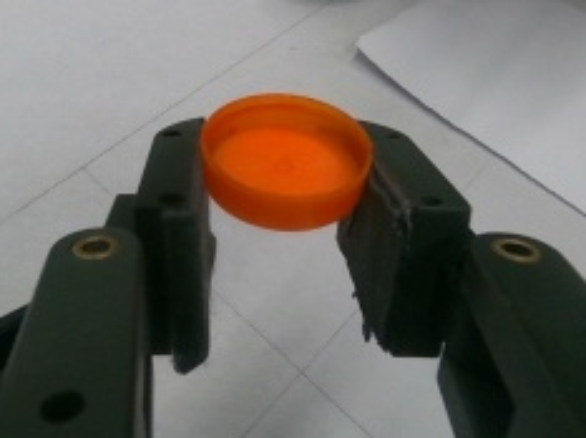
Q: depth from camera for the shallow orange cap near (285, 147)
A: Approximately 10.6 centimetres.
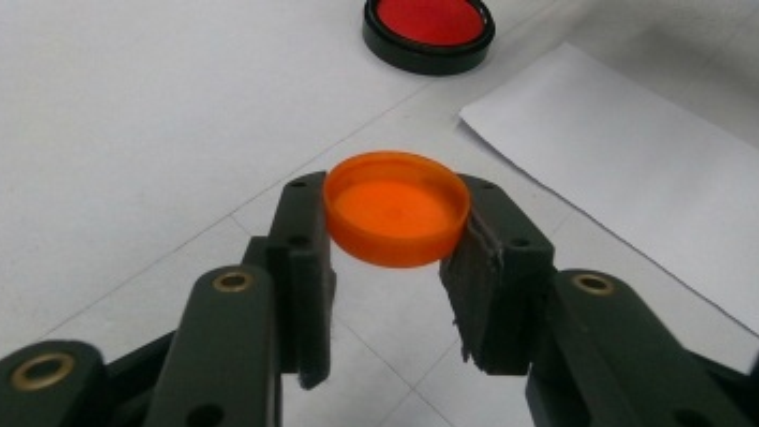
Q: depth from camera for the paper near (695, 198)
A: Approximately 20.0 centimetres.
